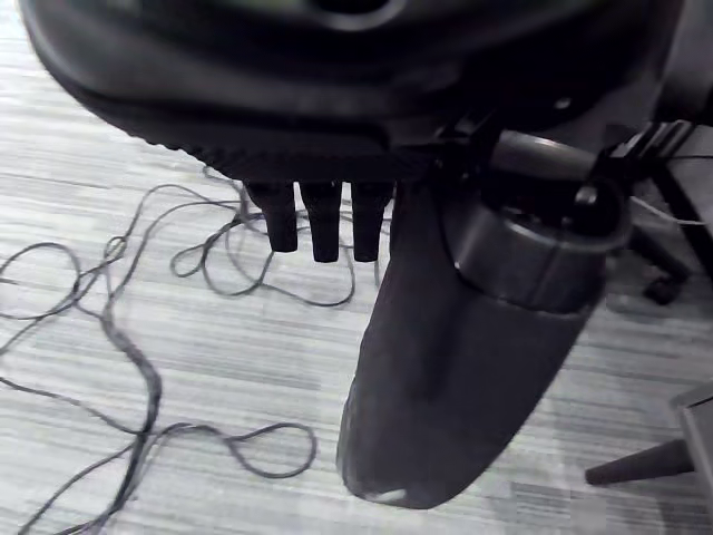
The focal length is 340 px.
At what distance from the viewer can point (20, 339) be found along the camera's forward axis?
2.094 ft

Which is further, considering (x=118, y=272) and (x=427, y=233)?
(x=118, y=272)

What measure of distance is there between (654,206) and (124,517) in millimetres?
1426

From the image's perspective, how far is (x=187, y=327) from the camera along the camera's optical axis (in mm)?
682

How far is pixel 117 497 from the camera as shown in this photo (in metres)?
0.512

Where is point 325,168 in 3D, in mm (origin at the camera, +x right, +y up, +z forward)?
(-10, 24, 72)

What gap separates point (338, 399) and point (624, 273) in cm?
76.6

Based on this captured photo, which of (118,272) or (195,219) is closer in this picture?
(118,272)

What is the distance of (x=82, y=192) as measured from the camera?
865 millimetres

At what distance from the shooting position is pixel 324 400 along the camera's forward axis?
62.1 cm

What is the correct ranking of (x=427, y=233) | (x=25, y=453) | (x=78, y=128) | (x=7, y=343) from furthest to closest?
(x=78, y=128), (x=7, y=343), (x=25, y=453), (x=427, y=233)

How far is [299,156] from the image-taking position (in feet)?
0.219

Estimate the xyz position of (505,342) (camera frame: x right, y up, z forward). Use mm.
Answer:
(26, -12, 66)

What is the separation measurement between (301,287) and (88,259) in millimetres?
478

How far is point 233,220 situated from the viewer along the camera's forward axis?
851mm

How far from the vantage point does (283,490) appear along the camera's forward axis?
534mm

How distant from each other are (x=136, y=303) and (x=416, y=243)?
0.803 meters

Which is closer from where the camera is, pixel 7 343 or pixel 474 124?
pixel 474 124

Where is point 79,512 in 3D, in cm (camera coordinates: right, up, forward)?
(-43.9, -34.8, 49.6)

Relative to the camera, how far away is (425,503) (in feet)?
0.336

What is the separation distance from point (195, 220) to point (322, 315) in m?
0.421

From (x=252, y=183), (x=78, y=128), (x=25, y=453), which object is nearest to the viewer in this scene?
(x=252, y=183)

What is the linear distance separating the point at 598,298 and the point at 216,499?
634mm
